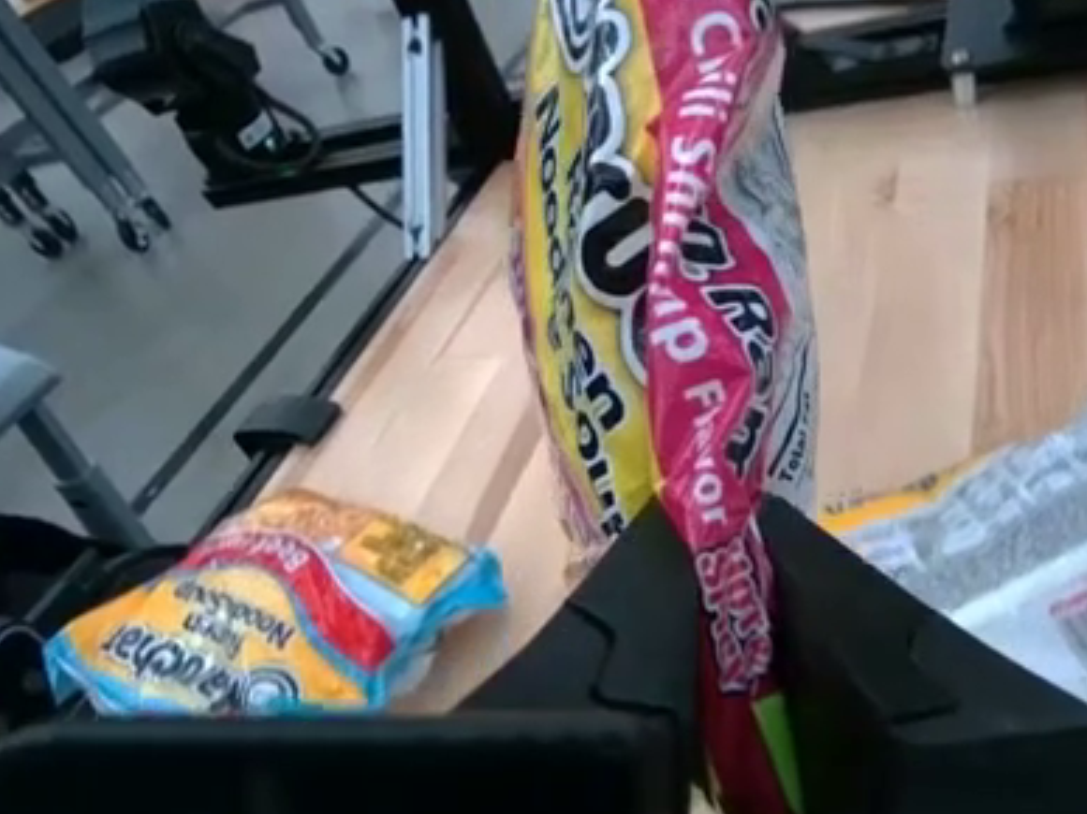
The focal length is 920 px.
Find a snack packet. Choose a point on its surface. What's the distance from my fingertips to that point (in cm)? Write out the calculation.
Where the fingertips would meet: pixel (728, 534), depth ≈ 10.9 cm
Snack packet: pixel (304, 607), depth ≈ 29.6 cm
Forward = object depth - fingertip depth = 29.6 - 10.9 = 18.7 cm
Right of the fingertips ≈ -12.0 cm
Down from the fingertips ≈ 5.6 cm
Straight-line distance = √(forward² + right² + down²) = √(18.7² + (-12.0)² + 5.6²) = 22.9 cm
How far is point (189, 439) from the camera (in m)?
2.01
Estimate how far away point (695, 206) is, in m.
0.10
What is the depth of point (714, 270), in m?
0.10
